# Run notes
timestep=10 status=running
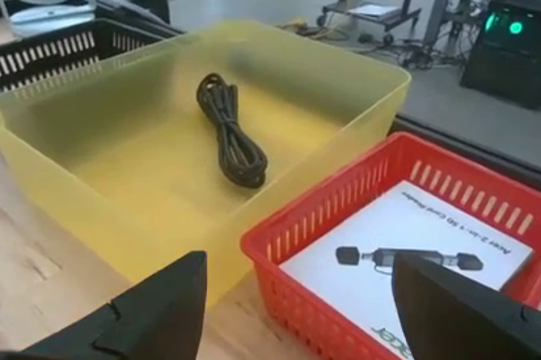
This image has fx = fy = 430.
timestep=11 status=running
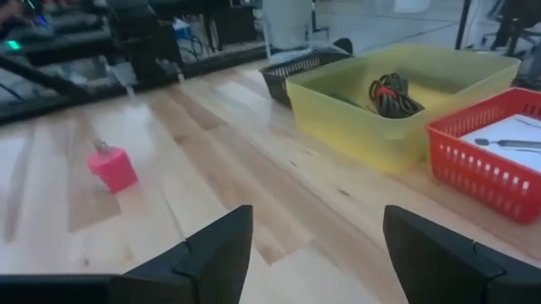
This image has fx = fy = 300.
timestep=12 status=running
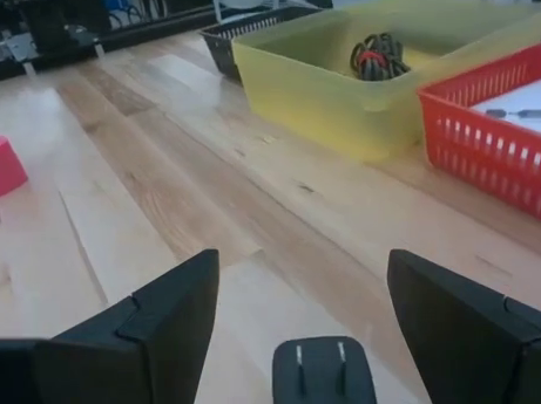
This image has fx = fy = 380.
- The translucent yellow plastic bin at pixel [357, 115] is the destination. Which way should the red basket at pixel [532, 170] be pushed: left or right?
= left
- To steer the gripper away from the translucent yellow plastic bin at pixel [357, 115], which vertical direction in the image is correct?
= down
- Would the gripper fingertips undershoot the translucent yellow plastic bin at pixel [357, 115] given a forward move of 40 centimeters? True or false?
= false
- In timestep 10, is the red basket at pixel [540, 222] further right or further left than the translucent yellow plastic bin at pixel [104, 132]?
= right
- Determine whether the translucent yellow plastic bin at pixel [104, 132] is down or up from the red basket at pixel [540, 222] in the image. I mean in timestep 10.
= up
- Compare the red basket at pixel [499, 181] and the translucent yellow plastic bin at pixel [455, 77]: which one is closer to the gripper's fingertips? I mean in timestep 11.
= red basket
